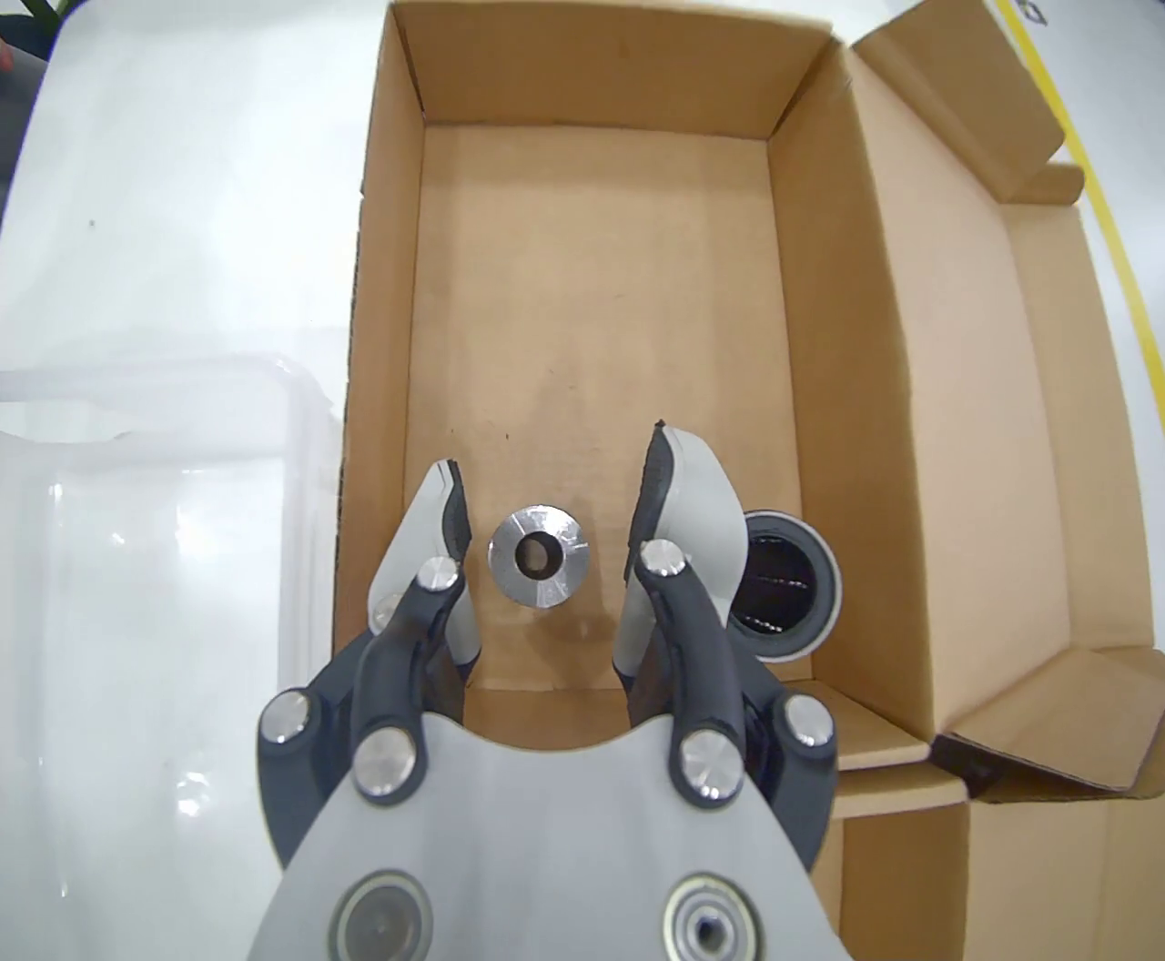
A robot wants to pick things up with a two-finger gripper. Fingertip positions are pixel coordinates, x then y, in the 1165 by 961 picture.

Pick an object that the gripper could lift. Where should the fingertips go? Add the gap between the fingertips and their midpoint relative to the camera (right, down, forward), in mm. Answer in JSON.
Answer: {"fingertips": [[473, 531], [599, 573]], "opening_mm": 59, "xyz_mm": [-14, 39, 195]}

